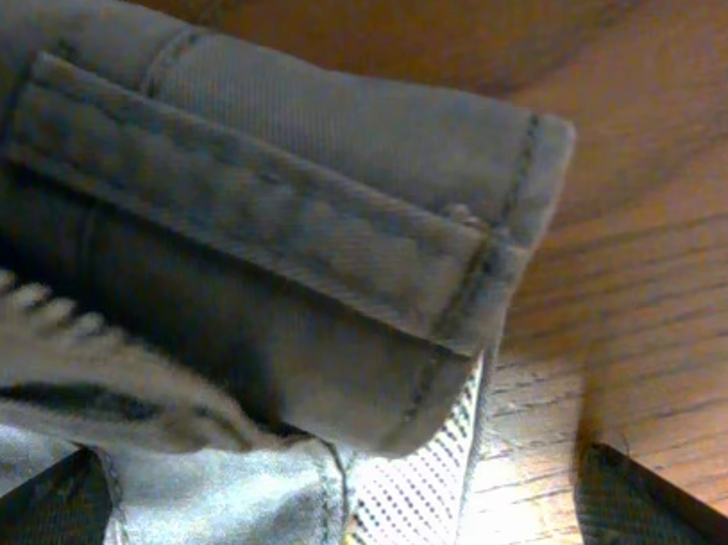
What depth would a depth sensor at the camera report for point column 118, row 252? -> 7.8 cm
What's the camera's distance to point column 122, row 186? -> 7.5 cm
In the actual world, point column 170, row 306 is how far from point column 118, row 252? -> 1.0 cm
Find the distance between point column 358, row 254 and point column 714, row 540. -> 5.2 cm
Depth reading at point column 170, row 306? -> 7.9 cm
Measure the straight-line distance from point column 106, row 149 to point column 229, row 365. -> 3.3 cm
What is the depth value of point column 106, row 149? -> 7.4 cm
